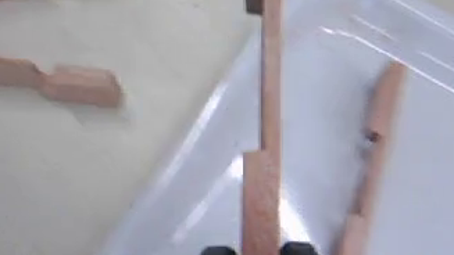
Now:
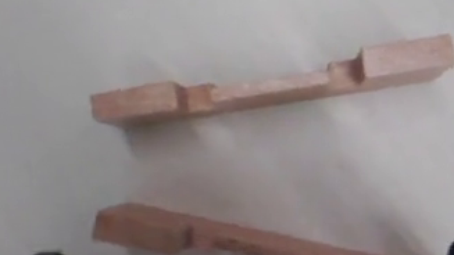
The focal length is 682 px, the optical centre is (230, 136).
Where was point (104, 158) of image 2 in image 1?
out of view
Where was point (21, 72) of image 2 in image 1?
out of view
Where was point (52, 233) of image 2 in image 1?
out of view
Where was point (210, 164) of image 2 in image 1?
out of view
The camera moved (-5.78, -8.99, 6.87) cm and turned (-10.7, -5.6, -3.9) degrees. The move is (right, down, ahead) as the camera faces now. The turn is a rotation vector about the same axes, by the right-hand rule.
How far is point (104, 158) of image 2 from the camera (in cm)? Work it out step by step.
In image 1: out of view, so can't triangulate
Depth by eye ≈ 16.7 cm
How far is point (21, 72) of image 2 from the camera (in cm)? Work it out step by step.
In image 1: out of view, so can't triangulate
Depth by eye ≈ 16.9 cm
